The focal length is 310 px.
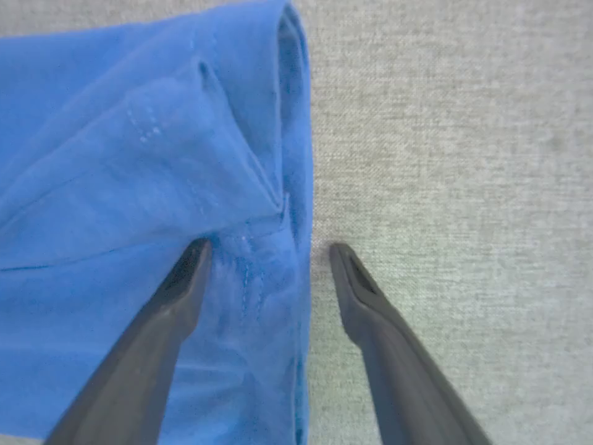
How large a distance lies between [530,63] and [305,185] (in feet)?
0.246

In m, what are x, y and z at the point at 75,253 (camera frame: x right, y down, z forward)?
(-0.068, 0.010, 0.085)

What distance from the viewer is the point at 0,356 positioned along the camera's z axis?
0.315 ft

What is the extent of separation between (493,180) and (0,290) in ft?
0.543

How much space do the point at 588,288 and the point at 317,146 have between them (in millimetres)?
101

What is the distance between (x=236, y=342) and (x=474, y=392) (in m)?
0.086

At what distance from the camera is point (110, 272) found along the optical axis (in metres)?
0.092

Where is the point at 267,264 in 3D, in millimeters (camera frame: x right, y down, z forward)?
(-9, 13, 93)

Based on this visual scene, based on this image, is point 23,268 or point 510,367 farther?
point 510,367

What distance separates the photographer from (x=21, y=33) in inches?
3.33

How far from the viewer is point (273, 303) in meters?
0.095

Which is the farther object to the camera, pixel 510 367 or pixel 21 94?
pixel 510 367

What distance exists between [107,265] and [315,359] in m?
0.077

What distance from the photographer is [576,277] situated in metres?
0.107

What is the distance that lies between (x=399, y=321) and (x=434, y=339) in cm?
4.0

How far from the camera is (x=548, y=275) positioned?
106 millimetres

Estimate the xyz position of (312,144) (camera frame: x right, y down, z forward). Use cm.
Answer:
(0.5, -2.3, 9.3)

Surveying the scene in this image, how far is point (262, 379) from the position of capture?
10.0 cm

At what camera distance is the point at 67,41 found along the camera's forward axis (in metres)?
0.080

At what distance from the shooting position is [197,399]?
0.341 ft
